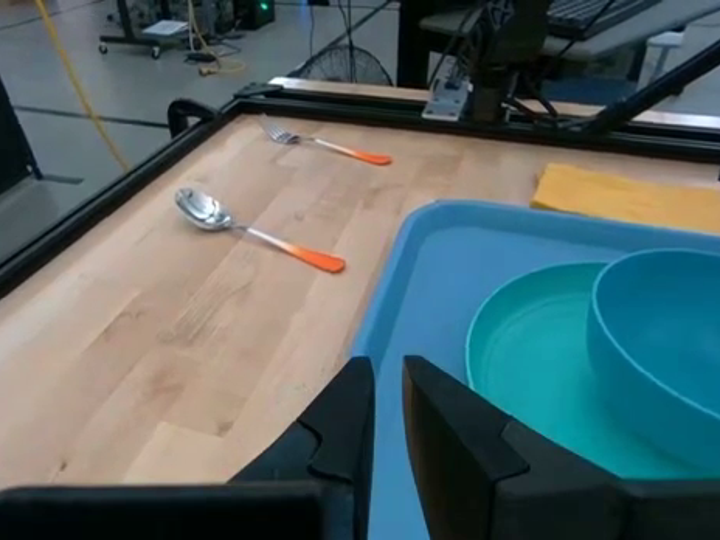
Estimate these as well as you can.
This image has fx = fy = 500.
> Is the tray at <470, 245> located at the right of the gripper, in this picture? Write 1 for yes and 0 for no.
1
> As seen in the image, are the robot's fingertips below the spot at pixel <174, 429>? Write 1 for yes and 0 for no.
0
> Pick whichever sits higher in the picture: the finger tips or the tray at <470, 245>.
the tray at <470, 245>
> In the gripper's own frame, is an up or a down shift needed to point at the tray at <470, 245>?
down
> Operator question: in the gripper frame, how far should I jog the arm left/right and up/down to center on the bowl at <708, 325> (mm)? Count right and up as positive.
[234, -81]
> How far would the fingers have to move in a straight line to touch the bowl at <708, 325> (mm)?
319
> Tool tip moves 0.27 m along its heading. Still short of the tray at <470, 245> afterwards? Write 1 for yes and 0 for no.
1
